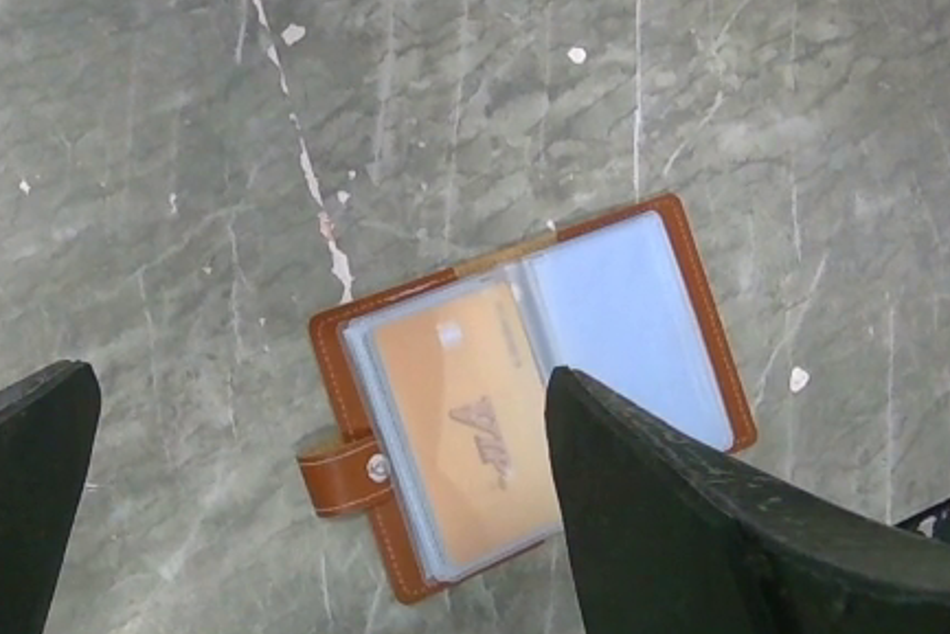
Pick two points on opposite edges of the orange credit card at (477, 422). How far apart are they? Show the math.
Physical size ≈ 8.8 cm
Edges: (439, 304), (517, 546)
Size in the image = sqrt((517 - 439)^2 + (546 - 304)^2) = 254 px
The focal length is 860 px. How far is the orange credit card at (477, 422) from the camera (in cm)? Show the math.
Depth = focal length * physical size / size in the image = 860 * 8.8 / 254 = 29.8 cm
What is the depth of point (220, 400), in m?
0.29
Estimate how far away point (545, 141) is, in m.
0.33
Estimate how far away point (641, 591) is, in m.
0.10
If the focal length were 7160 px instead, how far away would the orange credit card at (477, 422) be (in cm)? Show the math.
Depth = focal length * physical size / size in the image = 7160 * 8.8 / 254 = 248.1 cm
